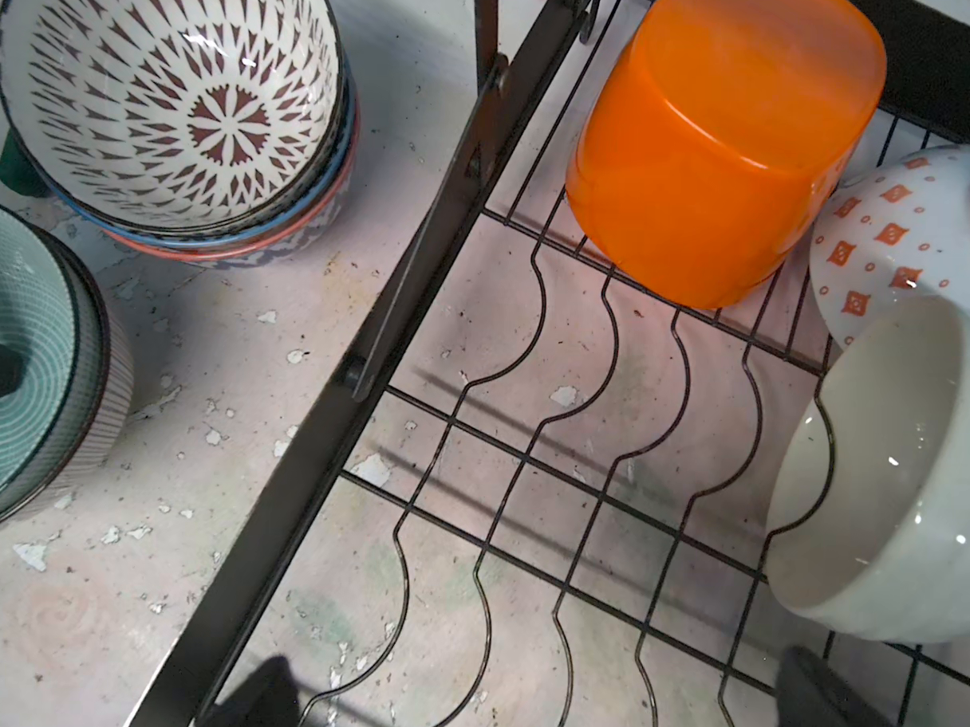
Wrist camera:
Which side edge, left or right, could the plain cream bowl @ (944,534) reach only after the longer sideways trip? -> Left
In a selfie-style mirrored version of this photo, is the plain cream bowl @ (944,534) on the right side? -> No
